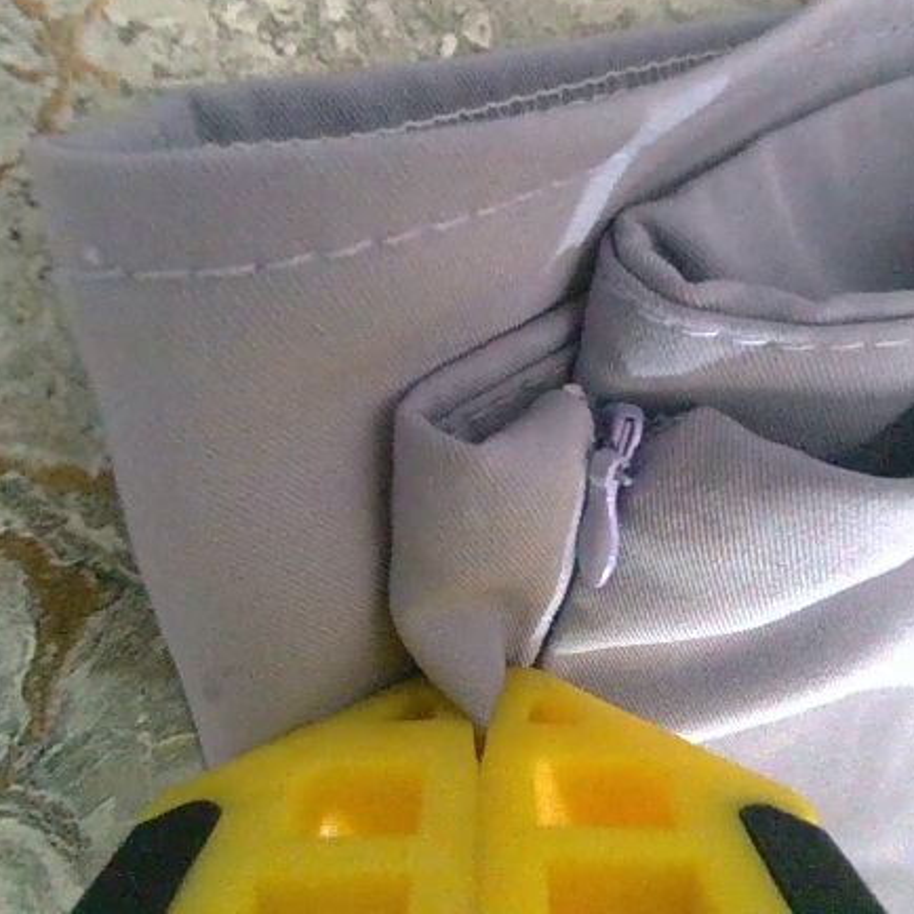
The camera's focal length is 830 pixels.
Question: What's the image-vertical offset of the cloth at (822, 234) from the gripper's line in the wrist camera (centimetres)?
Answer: Up 5.2 centimeters

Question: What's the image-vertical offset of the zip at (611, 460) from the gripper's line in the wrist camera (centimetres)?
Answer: Up 3.8 centimeters

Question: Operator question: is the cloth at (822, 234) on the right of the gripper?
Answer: Yes

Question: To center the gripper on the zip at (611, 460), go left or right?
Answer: Right

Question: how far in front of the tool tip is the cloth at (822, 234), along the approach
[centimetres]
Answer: Approx. 1.4 centimeters

